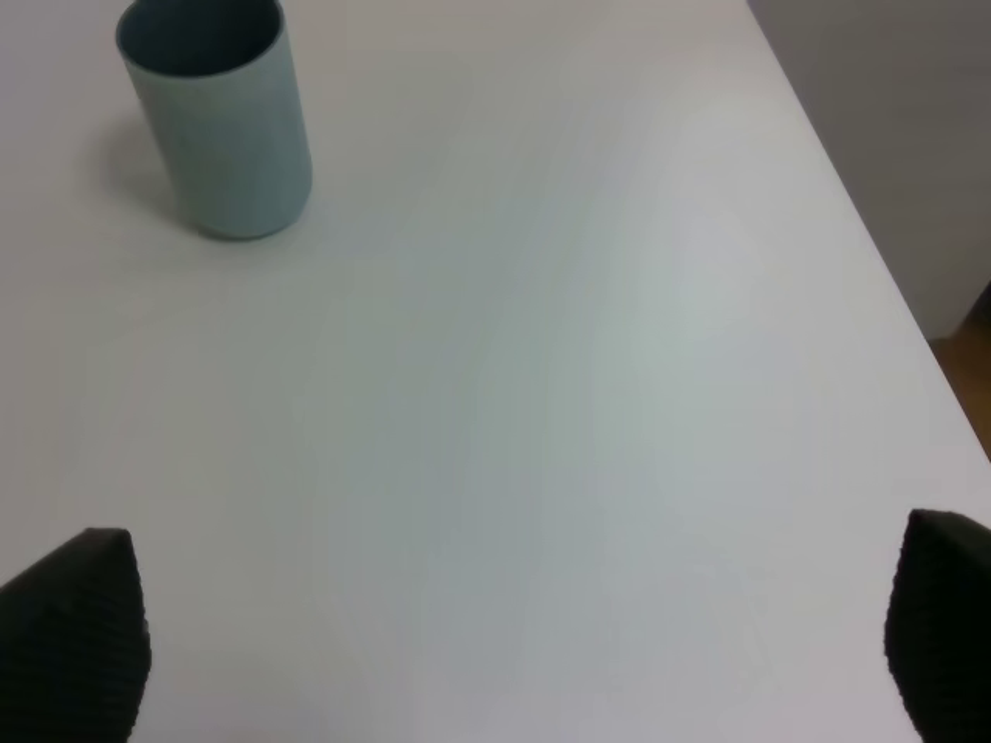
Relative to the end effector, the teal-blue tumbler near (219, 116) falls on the left.
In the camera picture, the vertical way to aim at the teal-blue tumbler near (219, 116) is up.
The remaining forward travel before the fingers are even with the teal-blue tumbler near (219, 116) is 0.32 metres.
